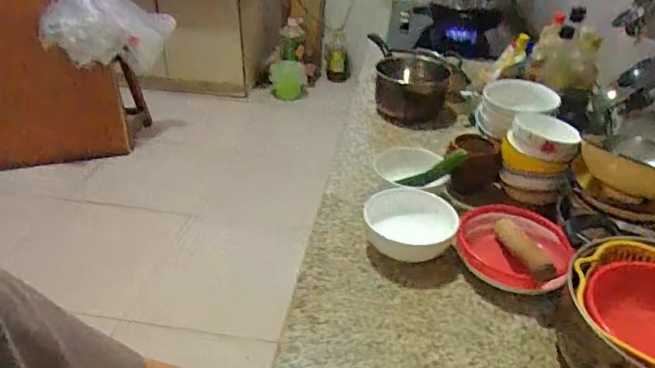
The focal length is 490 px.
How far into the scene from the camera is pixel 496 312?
71.8 cm

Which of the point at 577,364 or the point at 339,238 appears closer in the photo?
the point at 577,364

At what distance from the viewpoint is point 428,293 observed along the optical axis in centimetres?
75.4

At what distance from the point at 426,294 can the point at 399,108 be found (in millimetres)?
643

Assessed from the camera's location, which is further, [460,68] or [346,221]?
[460,68]

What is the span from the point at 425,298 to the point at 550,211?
11.42 inches

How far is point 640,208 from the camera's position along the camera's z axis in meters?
0.71

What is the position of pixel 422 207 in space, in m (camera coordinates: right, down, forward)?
(0.169, 0.041, 0.862)

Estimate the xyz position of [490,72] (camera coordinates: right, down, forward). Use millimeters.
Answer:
(446, -304, 1331)

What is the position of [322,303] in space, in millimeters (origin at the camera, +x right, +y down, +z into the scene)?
(-8, 181, 736)

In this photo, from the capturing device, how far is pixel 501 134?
0.96m

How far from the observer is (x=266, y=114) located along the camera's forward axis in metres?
2.53

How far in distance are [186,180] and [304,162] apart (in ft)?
3.20

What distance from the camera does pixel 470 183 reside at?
0.98 meters

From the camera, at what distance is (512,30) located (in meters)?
1.50

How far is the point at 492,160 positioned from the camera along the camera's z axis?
952 millimetres

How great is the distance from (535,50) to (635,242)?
2.400ft

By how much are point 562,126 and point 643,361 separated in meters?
0.40

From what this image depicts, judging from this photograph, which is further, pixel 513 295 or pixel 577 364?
pixel 513 295

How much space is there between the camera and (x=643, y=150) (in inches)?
29.56

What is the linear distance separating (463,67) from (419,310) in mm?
828

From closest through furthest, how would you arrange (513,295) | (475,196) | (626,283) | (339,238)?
(626,283) < (513,295) < (339,238) < (475,196)

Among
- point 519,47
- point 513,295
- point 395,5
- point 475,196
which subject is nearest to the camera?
point 513,295
